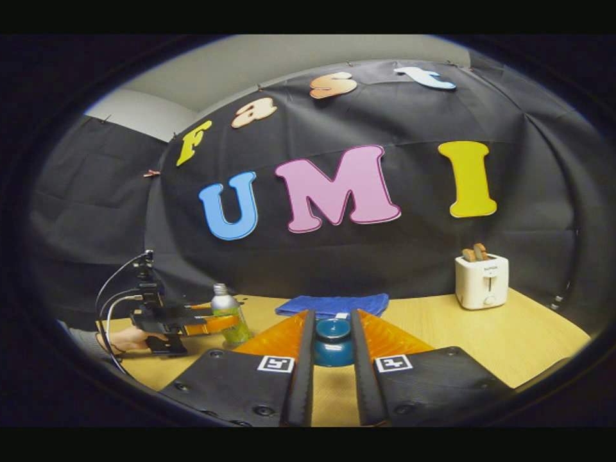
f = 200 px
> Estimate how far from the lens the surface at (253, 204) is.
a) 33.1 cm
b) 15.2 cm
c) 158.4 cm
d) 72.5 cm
d
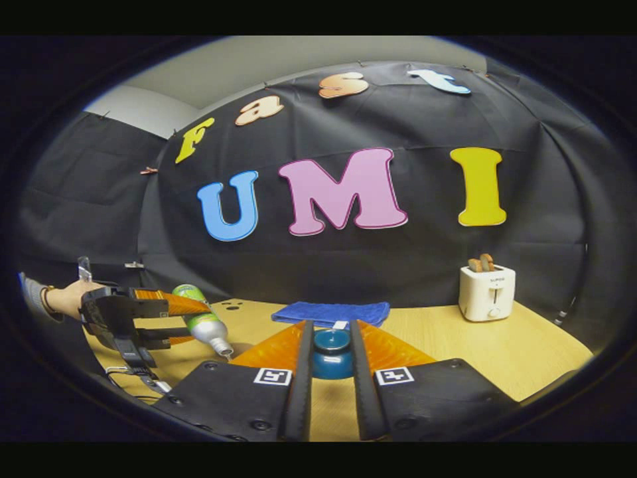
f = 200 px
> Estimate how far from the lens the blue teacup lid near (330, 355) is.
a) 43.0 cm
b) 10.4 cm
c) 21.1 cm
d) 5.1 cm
b
